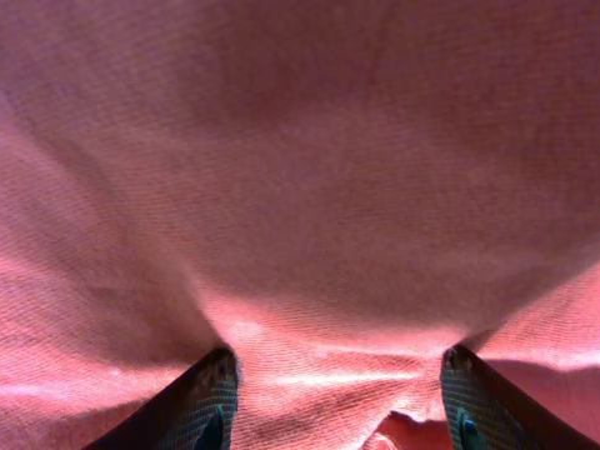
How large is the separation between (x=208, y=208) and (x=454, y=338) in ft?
0.202

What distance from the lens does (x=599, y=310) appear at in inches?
3.39

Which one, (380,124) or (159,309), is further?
(159,309)

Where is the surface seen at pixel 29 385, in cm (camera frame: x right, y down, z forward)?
(-6.3, 3.8, 10.1)

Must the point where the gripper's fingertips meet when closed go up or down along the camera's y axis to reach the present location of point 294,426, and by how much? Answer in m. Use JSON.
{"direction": "down", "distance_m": 0.018}

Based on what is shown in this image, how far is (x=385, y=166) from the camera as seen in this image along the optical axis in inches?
2.78

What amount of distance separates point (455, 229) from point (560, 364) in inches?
2.14

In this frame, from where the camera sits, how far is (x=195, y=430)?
7.3 cm

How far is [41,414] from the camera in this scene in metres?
0.105

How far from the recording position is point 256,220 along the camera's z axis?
0.077 metres

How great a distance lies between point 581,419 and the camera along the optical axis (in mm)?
98

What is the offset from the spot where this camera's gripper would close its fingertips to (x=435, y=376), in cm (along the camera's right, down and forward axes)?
(2.5, 0.4, 0.3)

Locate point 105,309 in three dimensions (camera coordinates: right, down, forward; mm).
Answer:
(-41, 18, 90)

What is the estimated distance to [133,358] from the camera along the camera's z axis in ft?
0.314

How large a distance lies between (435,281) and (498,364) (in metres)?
0.036

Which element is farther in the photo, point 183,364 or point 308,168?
point 183,364

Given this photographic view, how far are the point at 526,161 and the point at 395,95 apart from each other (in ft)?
0.088

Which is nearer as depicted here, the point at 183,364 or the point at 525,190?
the point at 525,190

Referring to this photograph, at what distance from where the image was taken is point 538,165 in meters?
0.069

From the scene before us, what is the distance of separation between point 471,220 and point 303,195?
1.25 inches

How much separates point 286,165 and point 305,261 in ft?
0.063

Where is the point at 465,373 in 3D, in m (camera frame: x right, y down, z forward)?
(0.033, 0.029, 0.077)

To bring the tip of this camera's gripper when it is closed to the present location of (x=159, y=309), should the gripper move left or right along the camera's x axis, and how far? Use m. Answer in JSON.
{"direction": "left", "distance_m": 0.039}

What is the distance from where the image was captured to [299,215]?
0.251 feet

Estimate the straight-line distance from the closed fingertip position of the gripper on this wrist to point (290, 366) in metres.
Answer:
0.011
